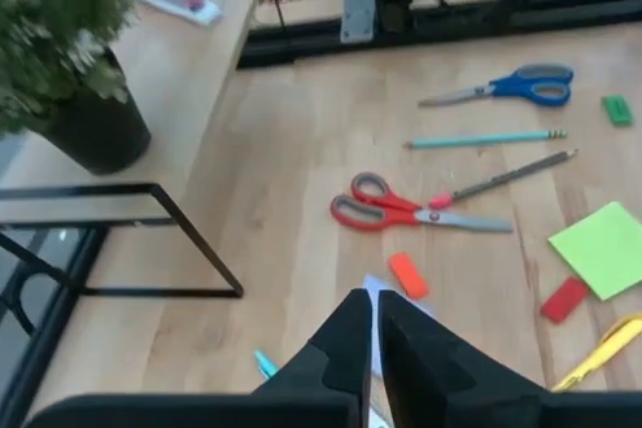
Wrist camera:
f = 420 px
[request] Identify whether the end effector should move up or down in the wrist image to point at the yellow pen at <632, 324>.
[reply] down
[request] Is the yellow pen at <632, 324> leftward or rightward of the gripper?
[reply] right
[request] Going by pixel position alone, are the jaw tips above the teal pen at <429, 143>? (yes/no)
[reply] No.
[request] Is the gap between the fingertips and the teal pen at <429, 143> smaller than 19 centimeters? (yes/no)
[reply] No.
